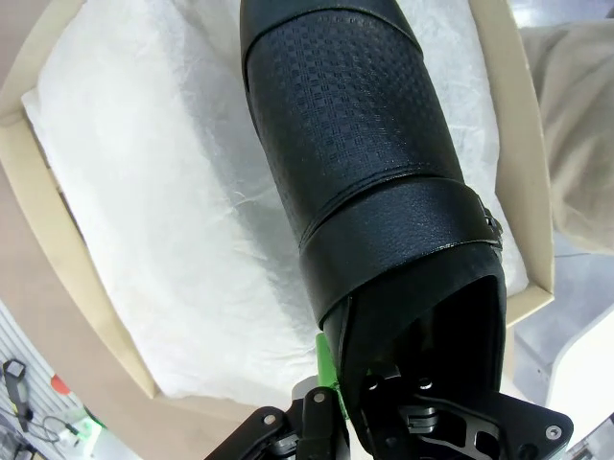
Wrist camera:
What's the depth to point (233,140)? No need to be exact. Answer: 0.18m
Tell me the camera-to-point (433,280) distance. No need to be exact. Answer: 0.09m
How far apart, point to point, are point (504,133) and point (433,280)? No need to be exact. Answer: 0.20m
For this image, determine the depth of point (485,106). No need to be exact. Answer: 0.20m
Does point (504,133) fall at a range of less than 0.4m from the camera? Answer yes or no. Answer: yes
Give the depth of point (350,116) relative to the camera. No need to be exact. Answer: 0.10m
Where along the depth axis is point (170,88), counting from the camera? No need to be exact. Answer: 0.17m
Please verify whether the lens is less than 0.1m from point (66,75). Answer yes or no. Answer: no
